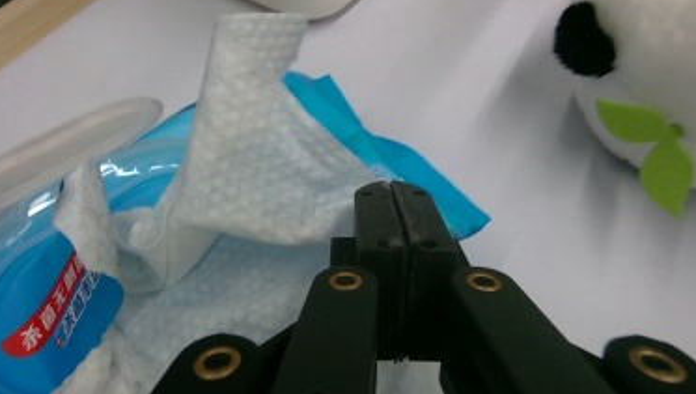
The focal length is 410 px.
the green leaf at pixel 667,163 distance to camera: 6.7 inches
front-most of the pack at pixel 13,279, pixel 575,193: the pack at pixel 13,279
pixel 94,176 distance from lens: 3.4 inches
which farther pixel 441,34 or pixel 499,292: pixel 441,34
pixel 536,226 vs pixel 15,318 farther: pixel 536,226
straight-line distance the green leaf at pixel 667,163 to the pack at pixel 13,279: 9.5 inches
depth of pixel 609,0: 7.0 inches
